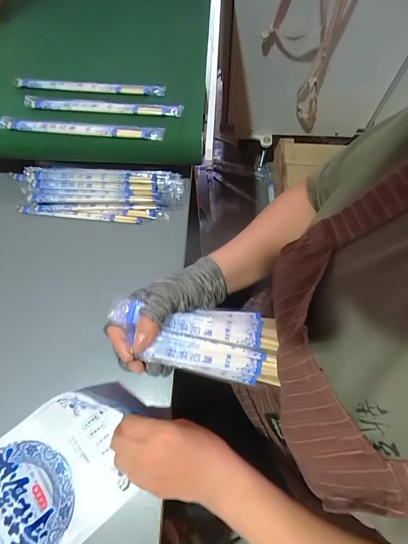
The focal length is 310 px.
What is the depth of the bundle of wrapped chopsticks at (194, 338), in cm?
32.9
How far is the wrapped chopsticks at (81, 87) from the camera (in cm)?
45.0
